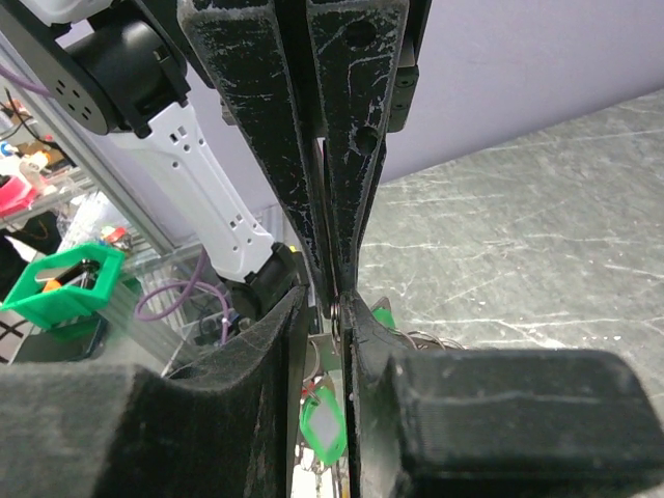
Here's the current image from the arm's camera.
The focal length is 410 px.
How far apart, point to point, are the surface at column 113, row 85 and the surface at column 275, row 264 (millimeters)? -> ~246 millimeters.
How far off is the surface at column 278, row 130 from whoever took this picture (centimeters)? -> ~11.5 centimeters.
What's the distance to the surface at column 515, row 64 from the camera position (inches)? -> ~26.4 inches.
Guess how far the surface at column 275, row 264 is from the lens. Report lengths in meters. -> ~0.480 meters.
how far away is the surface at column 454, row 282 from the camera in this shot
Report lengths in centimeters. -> ~54.9 centimeters.
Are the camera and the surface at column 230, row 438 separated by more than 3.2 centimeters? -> Yes.
